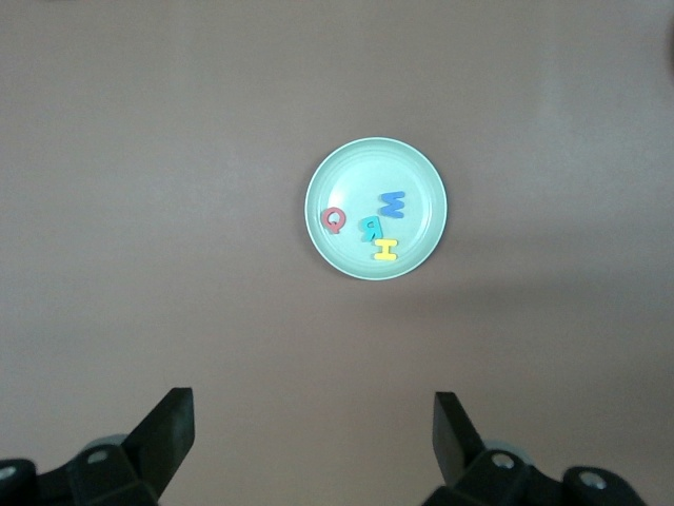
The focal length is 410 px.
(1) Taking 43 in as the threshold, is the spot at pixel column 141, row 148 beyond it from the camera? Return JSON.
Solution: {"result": false}
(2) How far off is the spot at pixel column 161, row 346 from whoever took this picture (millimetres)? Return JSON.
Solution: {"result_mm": 630}
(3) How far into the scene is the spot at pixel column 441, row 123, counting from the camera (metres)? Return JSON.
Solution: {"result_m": 0.584}
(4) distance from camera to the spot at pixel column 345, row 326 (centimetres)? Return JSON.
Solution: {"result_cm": 62.1}
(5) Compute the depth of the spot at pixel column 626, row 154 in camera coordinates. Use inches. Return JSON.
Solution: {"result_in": 23.0}
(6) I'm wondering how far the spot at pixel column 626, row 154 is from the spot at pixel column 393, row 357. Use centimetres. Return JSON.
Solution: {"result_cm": 45.0}
